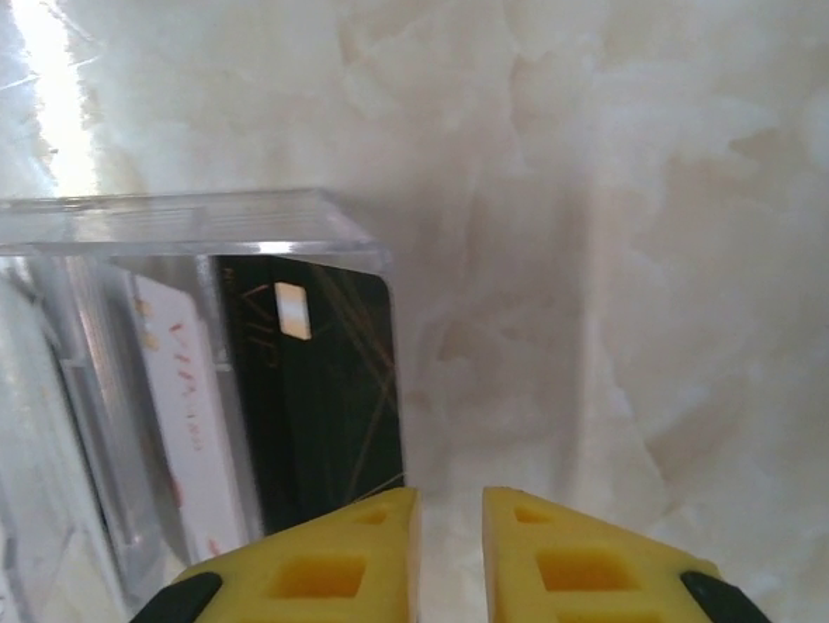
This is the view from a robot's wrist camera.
<question>How far must I translate sideways so my jaws align with the dark VIP card at (311, 326)?</question>
<answer>left by 0.027 m</answer>
<question>Forward distance along the tool axis, fingertips to the dark VIP card at (311, 326)?</question>
<answer>about 0.025 m</answer>
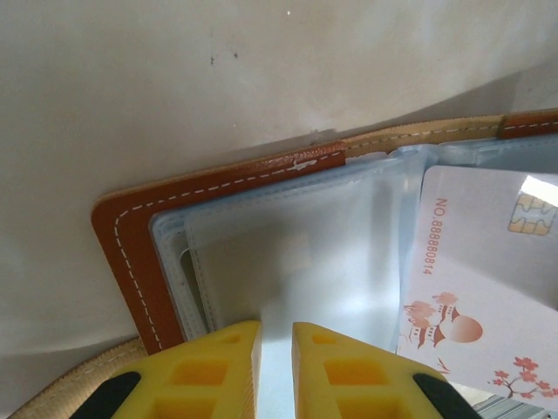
<question>How far must I translate sideways so my jaws align with the pink VIP card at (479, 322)?</question>
<answer>right by 0.063 m</answer>
<question>Forward distance along the tool axis, fingertips to the pink VIP card?</question>
<answer>about 0.011 m</answer>
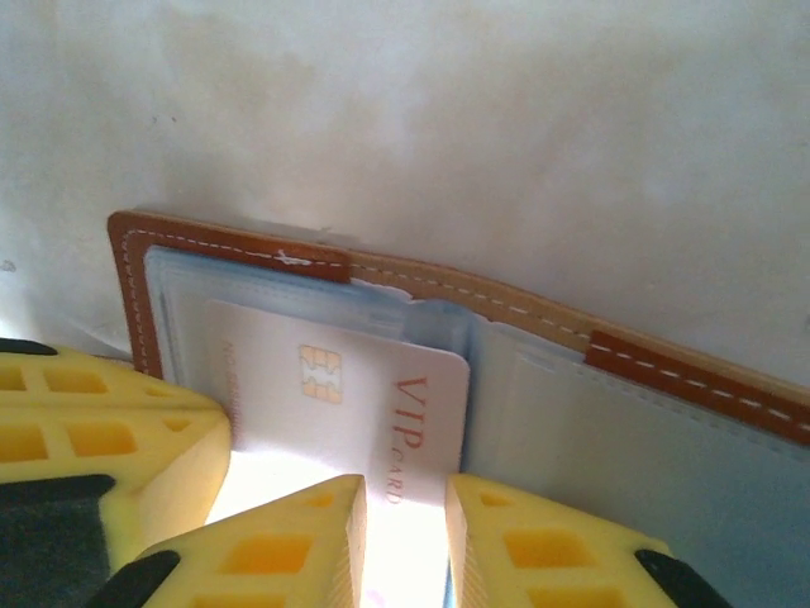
<question>How far must I translate sideways so my jaws align with the pale credit card?</question>
<answer>left by 0.012 m</answer>
<question>Forward distance along the tool axis, fingertips to the pale credit card?</question>
<answer>about 0.009 m</answer>
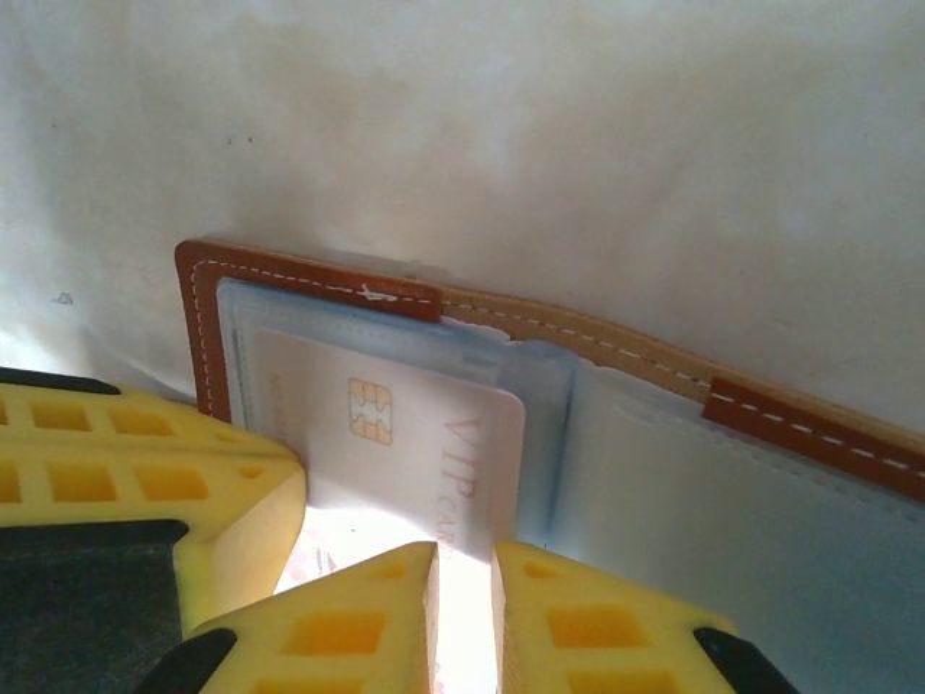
<question>How far must I translate sideways so my jaws align with the card holder at (756, 499)?</question>
<answer>right by 0.042 m</answer>
